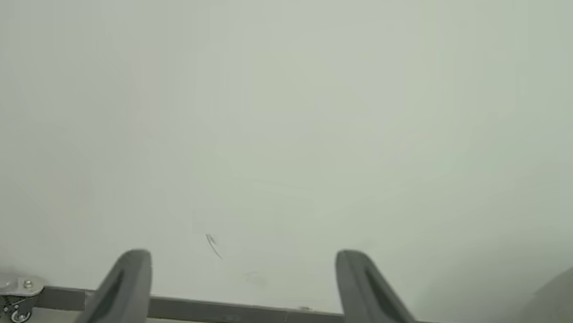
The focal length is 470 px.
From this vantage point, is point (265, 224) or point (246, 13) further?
point (265, 224)

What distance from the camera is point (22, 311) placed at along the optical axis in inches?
29.93

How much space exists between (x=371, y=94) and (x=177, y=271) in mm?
463

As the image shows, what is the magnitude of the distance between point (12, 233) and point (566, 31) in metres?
0.957

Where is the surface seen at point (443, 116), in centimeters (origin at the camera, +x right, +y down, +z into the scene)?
(25.2, -7.0, 78.4)

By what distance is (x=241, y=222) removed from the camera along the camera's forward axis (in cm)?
81.6

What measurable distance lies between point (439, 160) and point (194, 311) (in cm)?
52.6

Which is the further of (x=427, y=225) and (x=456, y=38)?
(x=427, y=225)

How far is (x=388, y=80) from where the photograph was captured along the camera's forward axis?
2.482 ft

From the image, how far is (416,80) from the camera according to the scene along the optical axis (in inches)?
29.94

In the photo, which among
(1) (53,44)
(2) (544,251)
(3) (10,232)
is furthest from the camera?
(2) (544,251)

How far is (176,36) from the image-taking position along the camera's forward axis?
0.704 meters

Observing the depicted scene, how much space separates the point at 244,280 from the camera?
0.861 m

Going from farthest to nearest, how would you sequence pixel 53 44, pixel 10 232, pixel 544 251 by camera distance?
1. pixel 544 251
2. pixel 10 232
3. pixel 53 44

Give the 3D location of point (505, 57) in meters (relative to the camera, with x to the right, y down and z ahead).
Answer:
(0.334, -0.156, 0.759)

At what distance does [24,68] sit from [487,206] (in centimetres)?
80.2

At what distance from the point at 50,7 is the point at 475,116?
2.197 feet

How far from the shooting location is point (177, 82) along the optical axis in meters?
0.725

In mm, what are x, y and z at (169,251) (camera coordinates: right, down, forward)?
(-213, 164, 820)

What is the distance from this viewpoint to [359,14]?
0.721 m

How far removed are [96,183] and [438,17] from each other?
0.593m

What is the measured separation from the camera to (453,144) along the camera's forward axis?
31.56 inches

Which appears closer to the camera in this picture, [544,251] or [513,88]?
[513,88]
